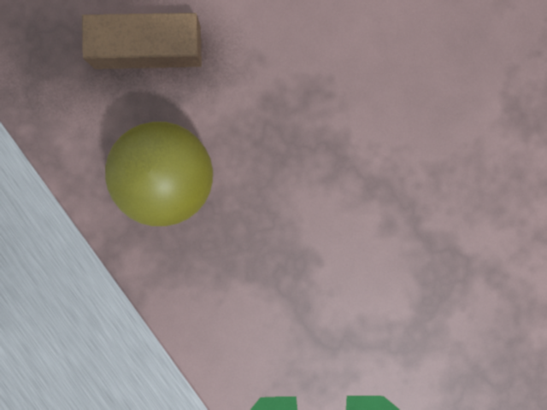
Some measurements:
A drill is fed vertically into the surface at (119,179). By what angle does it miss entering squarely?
35 deg
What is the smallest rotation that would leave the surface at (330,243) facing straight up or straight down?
0 deg
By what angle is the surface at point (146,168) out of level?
3 deg
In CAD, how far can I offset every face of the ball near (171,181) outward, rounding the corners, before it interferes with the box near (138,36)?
4 centimeters
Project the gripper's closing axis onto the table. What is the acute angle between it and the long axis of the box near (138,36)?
1 deg
